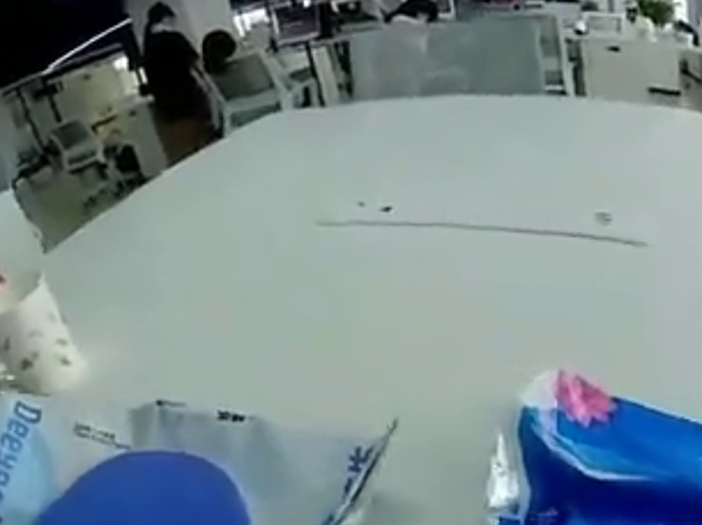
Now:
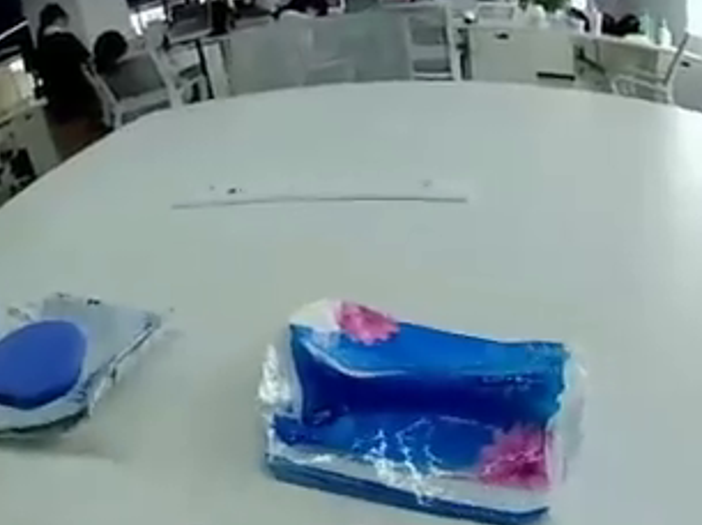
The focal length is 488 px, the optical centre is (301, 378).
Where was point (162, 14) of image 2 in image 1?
[265, 17]
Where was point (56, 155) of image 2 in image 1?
[164, 154]
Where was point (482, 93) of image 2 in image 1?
[623, 113]
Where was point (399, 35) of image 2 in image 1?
[527, 45]
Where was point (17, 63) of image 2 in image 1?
[120, 60]
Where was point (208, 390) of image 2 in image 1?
[396, 464]
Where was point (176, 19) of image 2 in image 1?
[281, 21]
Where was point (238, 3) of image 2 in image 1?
[342, 8]
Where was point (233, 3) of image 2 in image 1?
[337, 7]
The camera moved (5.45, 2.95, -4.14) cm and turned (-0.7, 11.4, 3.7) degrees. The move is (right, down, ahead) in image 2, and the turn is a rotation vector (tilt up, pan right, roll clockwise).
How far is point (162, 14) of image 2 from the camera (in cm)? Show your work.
Match in image 1: (265, 17)
Lens distortion: too large to triangulate
Estimated depth ~ 288.4 cm
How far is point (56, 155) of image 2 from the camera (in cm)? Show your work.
Match in image 1: (164, 154)
Lens distortion: too large to triangulate
Estimated depth ~ 362.3 cm
